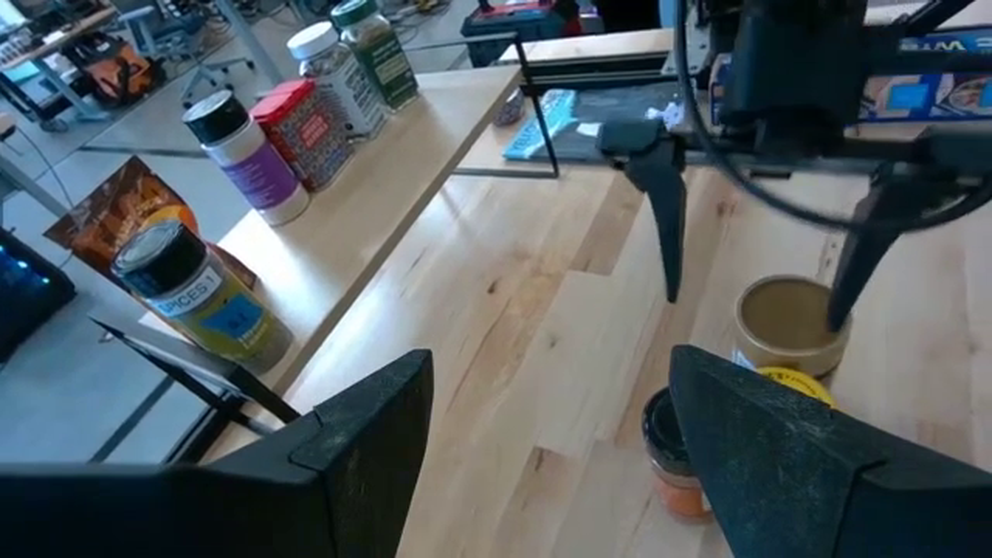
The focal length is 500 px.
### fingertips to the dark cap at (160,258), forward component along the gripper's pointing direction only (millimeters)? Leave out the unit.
155

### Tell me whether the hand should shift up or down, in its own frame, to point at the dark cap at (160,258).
down

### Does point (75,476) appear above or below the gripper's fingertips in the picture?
Below

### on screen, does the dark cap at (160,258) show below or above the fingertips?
Above

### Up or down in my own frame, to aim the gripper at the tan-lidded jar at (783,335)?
down

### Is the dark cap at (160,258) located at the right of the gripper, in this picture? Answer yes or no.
No

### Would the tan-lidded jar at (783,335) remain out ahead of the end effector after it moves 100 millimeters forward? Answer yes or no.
Yes

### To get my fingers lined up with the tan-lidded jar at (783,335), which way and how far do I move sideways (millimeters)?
147 to the right

